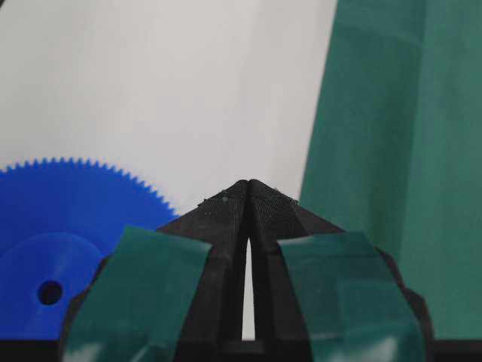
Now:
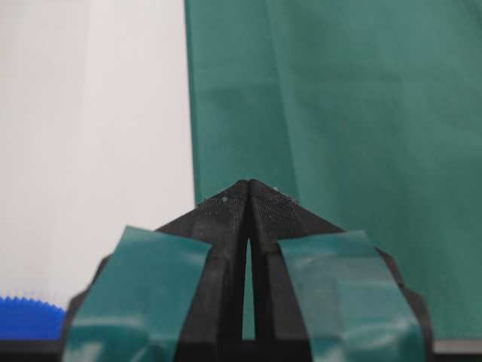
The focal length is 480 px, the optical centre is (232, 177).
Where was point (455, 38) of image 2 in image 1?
out of view
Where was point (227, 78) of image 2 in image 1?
[371, 22]
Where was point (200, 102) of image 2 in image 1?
[337, 37]
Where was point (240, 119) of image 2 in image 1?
[372, 70]
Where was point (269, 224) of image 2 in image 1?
on the gripper
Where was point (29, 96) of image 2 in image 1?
out of view
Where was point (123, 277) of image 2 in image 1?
on the gripper
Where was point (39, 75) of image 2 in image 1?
out of view
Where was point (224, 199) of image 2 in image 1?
on the gripper
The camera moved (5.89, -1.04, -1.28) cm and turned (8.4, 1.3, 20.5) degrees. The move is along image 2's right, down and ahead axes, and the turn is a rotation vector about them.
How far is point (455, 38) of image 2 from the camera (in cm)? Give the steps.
In image 1: out of view, so can't triangulate
Depth ≈ 40.4 cm
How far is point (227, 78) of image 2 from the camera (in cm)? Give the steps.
In image 1: (371, 22)
Lens distortion: small
With the camera's turn undone = (371, 22) rotated by (-8.4, -1.3, -20.5) degrees = (306, 61)
Shift in x = 306 - 227 = 79 px
Pixels from centre = 306 - 232 = 74 px
Depth = (focal length * move right - pixels from centre * move ahead) / shift = (480 * 5.89 - 74 * (-1.28)) / 79 = (2827.2 - (-94.72)) / 79 = 2921.92 / 79 = 37.0 cm
